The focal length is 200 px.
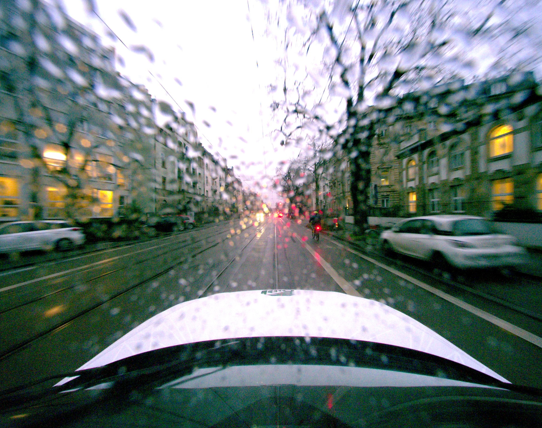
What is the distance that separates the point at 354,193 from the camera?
11572 mm

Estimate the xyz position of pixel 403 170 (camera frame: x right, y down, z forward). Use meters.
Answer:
(15.29, -5.00, 23.13)

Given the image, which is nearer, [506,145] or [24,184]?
[506,145]

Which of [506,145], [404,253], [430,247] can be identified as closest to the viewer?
[430,247]

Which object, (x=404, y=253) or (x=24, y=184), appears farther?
(x=24, y=184)

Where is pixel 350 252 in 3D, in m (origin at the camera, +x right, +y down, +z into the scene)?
(3.17, 1.51, 8.05)

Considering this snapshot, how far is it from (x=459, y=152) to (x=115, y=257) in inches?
937

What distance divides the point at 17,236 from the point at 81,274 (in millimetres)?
6237

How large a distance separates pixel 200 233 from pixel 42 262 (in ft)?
32.7

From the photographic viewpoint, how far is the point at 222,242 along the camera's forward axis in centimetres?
1100

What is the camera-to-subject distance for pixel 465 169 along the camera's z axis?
51.2ft

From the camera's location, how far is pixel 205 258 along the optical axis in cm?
709

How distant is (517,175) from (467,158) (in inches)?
146

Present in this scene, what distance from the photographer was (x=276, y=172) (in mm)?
57850

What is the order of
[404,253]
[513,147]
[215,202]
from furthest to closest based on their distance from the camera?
[215,202]
[513,147]
[404,253]

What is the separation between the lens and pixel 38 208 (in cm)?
1760

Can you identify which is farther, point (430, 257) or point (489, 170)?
point (489, 170)

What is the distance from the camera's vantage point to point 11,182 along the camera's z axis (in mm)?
15584

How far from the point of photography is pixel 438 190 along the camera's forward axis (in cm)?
1902

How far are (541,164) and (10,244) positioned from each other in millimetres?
26082

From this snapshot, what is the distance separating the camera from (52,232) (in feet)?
30.6

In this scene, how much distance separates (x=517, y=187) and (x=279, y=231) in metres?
15.6

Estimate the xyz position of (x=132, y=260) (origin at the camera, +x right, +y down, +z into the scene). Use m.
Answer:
(-4.80, 1.58, 7.17)
